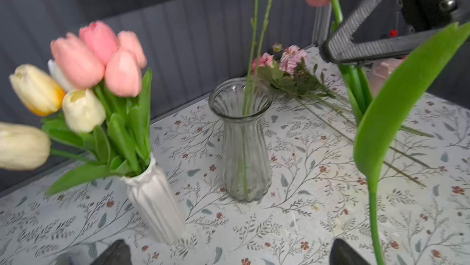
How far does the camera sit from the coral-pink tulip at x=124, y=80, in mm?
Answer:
Close to 210 mm.
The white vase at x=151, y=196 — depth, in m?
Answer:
The white vase at x=151, y=196 sits about 0.314 m away.
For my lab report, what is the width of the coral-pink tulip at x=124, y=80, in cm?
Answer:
3.1 cm wide.
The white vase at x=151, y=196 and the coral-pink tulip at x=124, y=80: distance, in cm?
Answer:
Approximately 16.9 cm.
